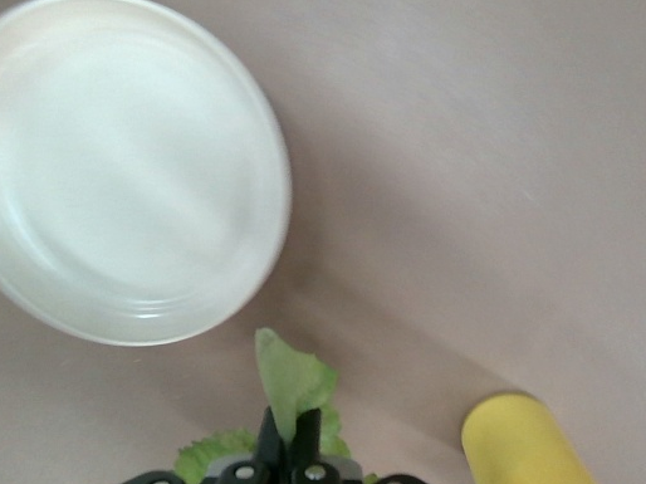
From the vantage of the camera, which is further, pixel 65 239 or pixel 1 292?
pixel 1 292

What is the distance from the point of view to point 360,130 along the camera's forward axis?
28.5 centimetres

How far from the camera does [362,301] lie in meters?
0.312

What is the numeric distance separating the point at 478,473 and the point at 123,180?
0.281 meters

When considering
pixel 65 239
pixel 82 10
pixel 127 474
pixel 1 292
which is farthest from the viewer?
pixel 127 474

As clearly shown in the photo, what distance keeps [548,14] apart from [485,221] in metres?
0.117

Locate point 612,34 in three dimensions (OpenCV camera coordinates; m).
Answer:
(0.157, -0.112, 0.264)

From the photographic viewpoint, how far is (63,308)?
305 mm

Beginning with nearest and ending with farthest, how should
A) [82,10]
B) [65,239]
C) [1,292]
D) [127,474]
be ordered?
[82,10], [65,239], [1,292], [127,474]

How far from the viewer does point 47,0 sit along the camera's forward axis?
251 millimetres

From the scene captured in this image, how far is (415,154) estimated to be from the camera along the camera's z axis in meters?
0.286

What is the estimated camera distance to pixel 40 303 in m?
0.302

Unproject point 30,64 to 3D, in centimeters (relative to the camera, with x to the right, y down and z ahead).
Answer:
(-16.1, -9.7, 27.1)

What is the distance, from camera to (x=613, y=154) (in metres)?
0.280

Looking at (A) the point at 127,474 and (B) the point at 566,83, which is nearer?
(B) the point at 566,83

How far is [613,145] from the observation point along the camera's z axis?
0.279 meters

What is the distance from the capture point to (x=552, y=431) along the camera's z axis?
295mm

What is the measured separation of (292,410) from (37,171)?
0.238 m

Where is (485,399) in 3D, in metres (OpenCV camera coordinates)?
(0.112, 0.108, 0.327)

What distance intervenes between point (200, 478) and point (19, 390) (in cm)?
25.1

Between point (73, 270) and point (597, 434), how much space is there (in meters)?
0.370

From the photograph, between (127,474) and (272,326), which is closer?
(272,326)

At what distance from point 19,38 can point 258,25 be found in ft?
0.414
